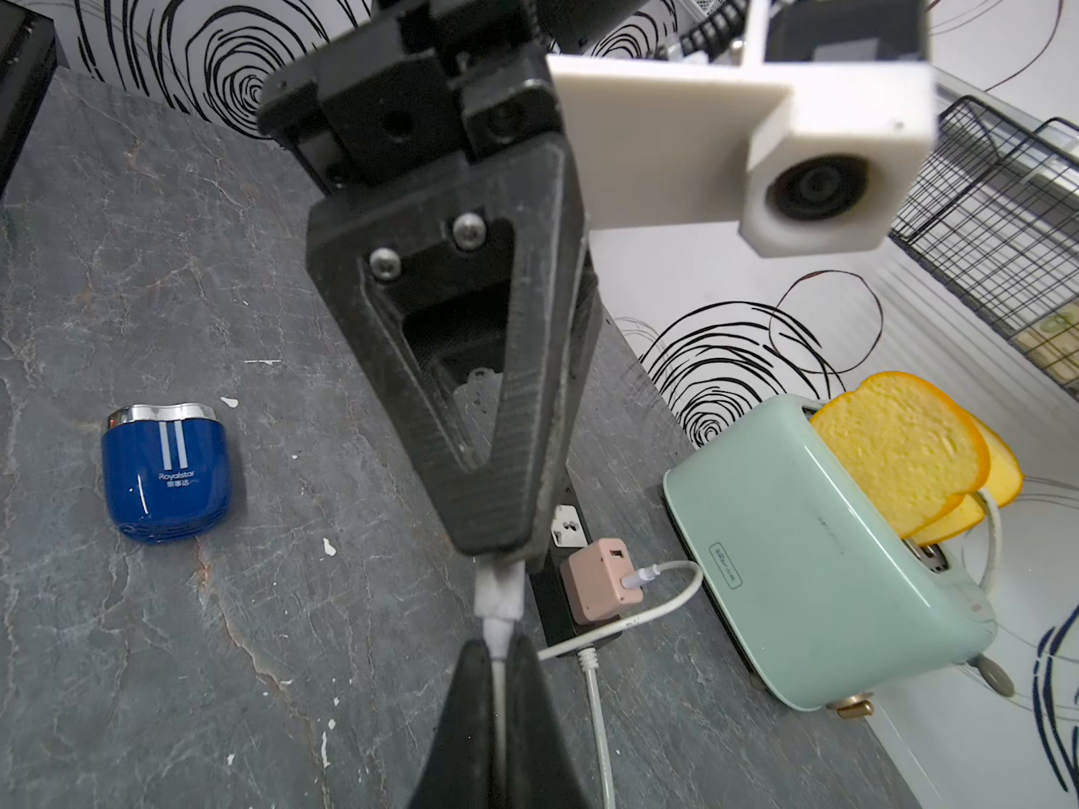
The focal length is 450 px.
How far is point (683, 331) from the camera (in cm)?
69.6
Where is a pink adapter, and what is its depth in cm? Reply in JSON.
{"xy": [597, 578], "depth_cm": 29.5}
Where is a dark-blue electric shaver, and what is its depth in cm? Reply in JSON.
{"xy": [166, 476], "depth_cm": 22.9}
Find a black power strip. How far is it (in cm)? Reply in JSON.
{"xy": [560, 621], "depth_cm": 31.6}
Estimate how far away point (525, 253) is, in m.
0.092
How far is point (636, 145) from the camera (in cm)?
11.4
